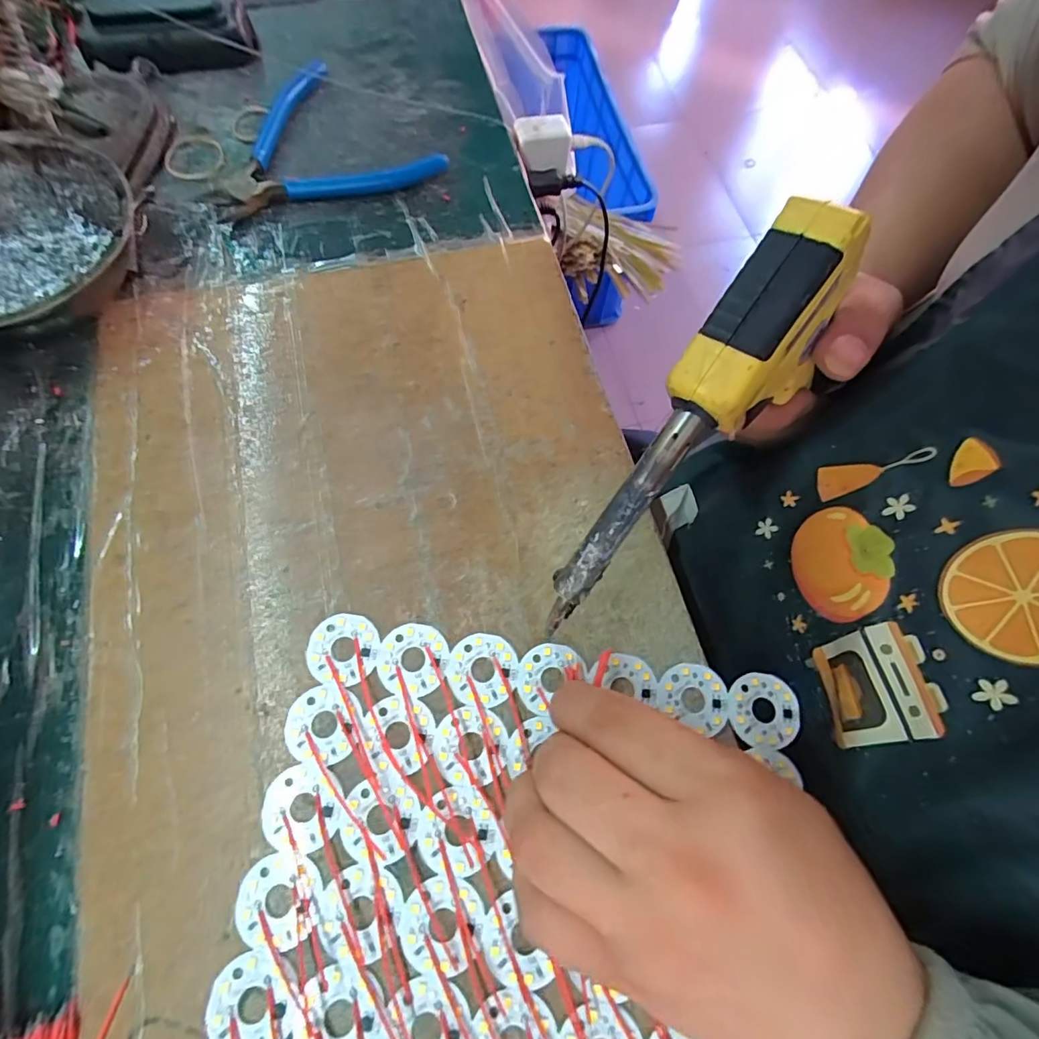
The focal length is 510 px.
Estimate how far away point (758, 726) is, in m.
0.22
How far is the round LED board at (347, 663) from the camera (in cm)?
22.3
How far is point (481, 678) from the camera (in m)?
0.22
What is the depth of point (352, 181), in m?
0.33
